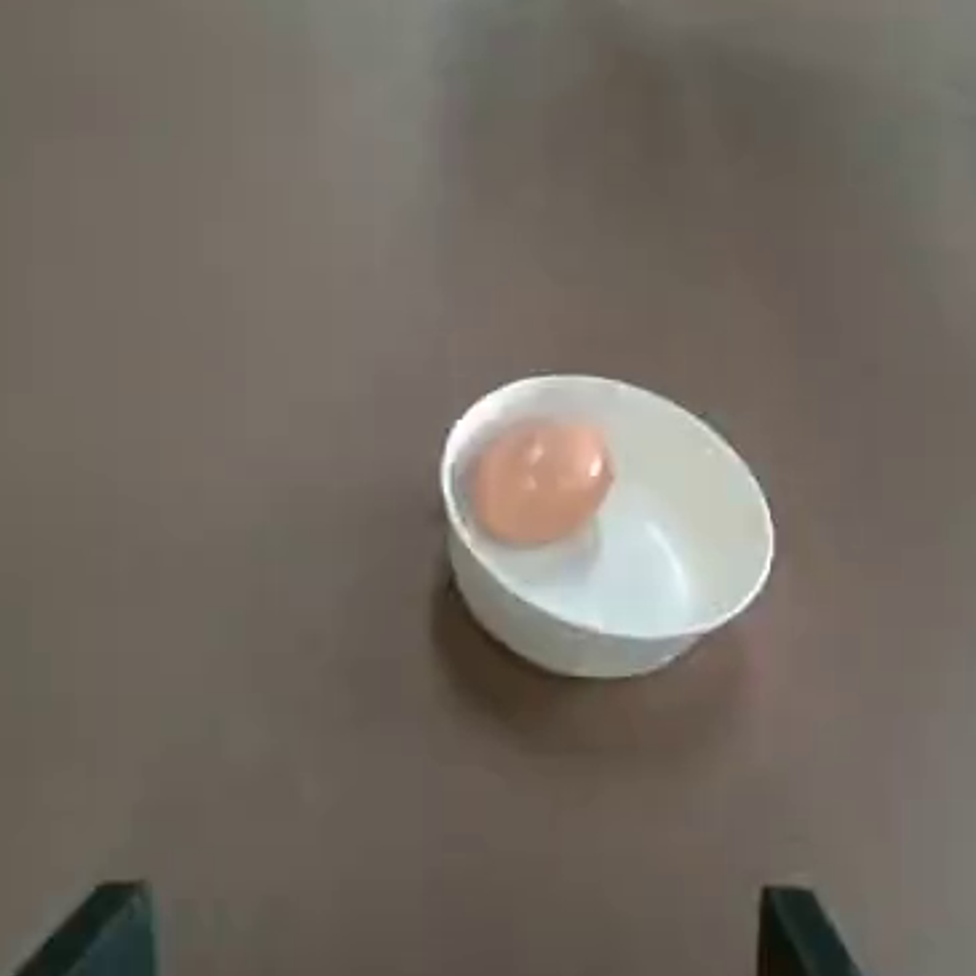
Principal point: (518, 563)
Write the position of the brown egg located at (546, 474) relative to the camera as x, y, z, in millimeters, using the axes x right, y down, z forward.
(10, -32, 374)
